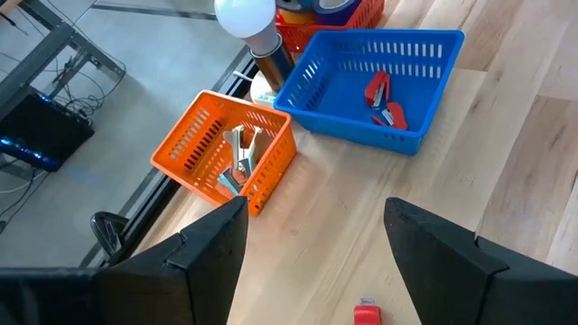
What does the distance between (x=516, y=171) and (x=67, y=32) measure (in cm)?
306.3

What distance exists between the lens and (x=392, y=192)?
26.9cm

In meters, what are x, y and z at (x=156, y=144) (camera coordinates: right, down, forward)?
(-0.904, -0.137, 1.960)

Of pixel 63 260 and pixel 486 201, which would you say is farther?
pixel 63 260

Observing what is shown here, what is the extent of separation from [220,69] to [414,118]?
6.538 ft

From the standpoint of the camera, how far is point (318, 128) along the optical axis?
31.5 cm

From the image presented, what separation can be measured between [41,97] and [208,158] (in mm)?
2429

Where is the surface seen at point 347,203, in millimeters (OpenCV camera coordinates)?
(54, 37, 282)

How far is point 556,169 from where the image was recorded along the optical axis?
0.225 metres

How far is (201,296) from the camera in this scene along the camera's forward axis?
0.066 metres

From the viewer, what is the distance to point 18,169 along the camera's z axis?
235.5 cm

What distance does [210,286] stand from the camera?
2.81 inches

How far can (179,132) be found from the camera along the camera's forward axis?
362 mm

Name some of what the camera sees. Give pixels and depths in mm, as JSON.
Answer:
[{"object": "blue basket", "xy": [370, 81], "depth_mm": 320}, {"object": "orange basket", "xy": [226, 148], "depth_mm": 379}]

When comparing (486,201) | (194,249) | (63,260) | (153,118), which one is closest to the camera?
(194,249)

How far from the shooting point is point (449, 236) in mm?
74

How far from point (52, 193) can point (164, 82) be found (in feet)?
3.947

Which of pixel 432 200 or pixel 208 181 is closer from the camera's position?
pixel 432 200
